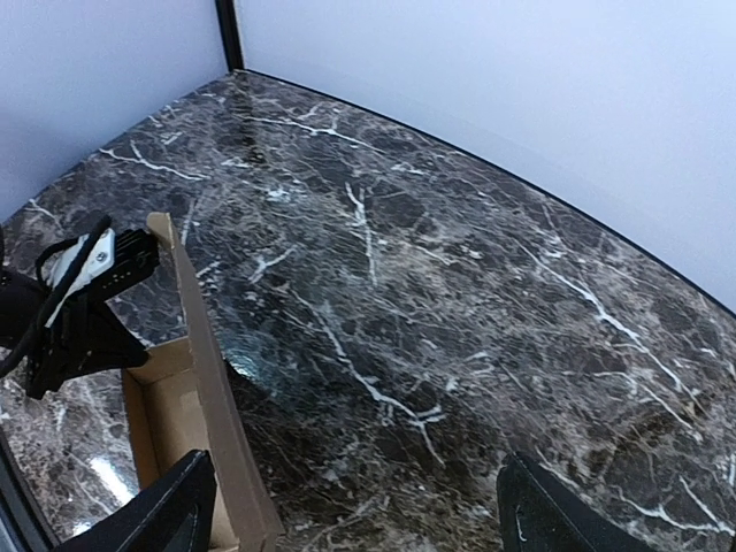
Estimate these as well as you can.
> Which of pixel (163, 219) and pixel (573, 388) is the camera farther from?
Pixel (573, 388).
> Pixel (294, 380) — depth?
0.355 meters.
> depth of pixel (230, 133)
0.599 meters.
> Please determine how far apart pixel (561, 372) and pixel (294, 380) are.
0.265 meters.
